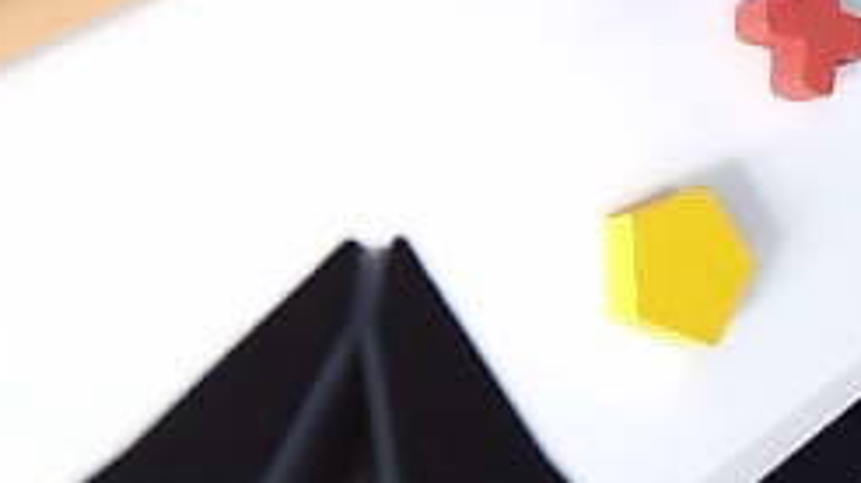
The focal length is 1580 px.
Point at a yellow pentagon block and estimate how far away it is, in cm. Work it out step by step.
Pixel: (680, 264)
Endpoints: (679, 190), (679, 334)
Span in the image = 334 - 190 = 144 px
True span ≈ 3.0 cm
Depth = focal length * true span / span in the image = 1580 * 3.0 / 144 = 32.9 cm
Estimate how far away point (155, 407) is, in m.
0.283
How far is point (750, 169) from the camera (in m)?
0.358
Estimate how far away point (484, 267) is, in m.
0.320
